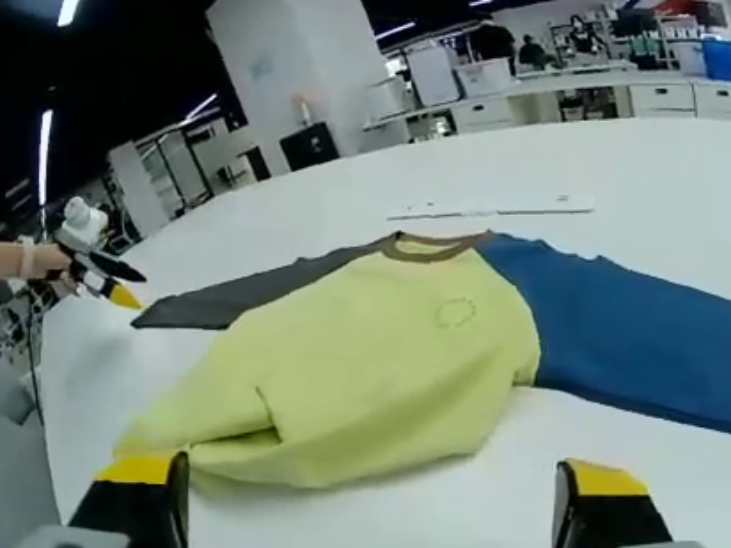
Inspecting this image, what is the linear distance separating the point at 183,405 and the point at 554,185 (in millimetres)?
504

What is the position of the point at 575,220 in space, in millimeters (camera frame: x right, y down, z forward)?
(229, -59, 361)

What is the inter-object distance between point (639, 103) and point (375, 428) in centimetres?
223.2

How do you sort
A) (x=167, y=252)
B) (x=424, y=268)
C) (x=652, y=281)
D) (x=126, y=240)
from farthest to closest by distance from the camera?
(x=126, y=240) → (x=167, y=252) → (x=424, y=268) → (x=652, y=281)

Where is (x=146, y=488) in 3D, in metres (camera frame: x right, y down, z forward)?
(-0.056, 0.055, 0.072)

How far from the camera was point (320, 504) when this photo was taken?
0.602ft

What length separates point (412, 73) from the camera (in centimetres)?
222.9

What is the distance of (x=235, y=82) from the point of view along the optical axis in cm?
304.4

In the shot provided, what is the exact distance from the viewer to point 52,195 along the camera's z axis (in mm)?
4343

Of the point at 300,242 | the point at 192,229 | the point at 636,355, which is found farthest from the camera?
the point at 192,229

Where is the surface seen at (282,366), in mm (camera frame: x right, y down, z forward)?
(-67, 74, 291)

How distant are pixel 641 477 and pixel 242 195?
148.1 centimetres

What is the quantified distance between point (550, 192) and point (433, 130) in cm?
275.3

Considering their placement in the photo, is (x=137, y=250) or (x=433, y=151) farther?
(x=137, y=250)

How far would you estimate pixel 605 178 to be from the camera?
0.426m

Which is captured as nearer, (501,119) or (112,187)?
(501,119)

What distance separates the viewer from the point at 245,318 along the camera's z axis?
0.386 meters

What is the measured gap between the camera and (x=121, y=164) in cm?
497.4

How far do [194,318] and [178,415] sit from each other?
0.881 ft

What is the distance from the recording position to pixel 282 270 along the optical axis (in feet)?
1.699

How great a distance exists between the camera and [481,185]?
0.552 m

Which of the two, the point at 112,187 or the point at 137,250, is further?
the point at 112,187

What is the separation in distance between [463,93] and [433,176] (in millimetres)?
1888
